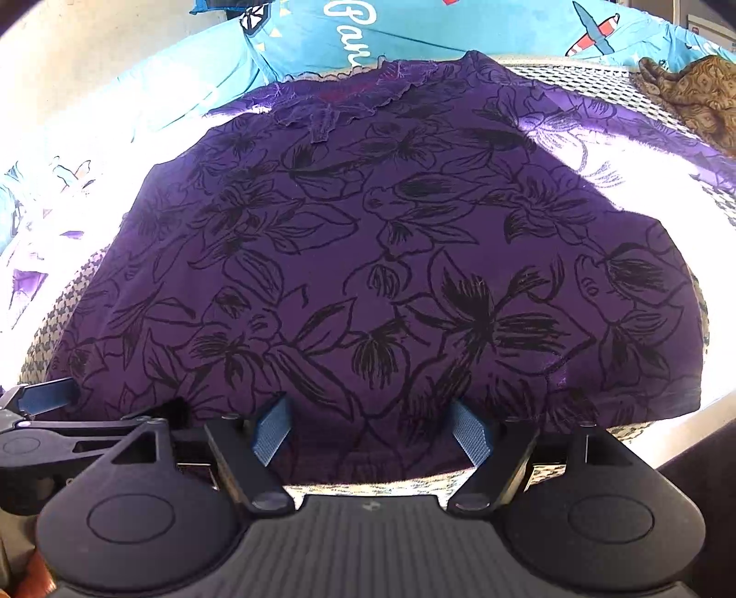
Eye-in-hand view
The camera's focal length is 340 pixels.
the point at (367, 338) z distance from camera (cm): 16.9
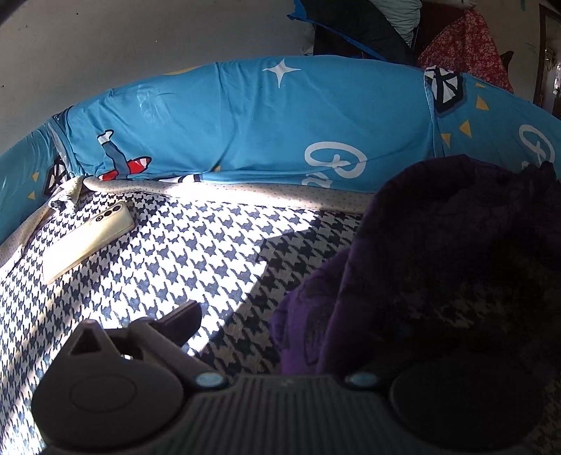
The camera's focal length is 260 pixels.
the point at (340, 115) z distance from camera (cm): 27.9
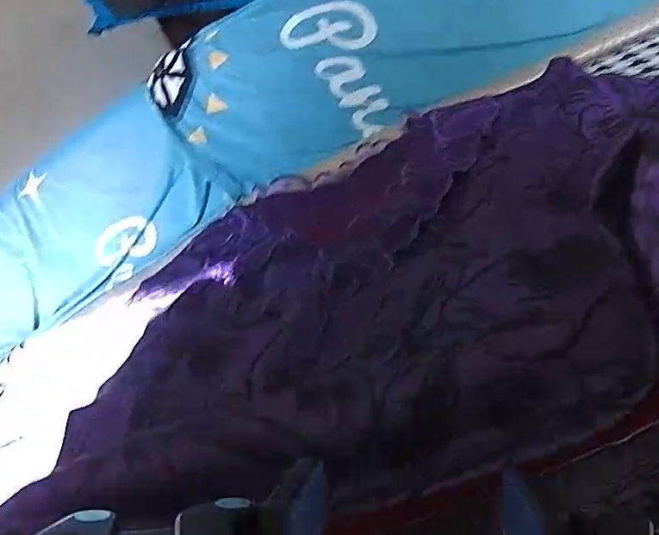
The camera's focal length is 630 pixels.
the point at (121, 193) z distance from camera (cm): 63.6
